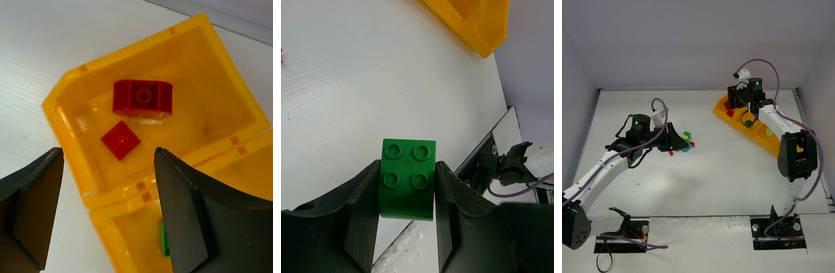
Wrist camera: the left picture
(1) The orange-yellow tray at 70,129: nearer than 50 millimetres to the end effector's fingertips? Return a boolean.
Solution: False
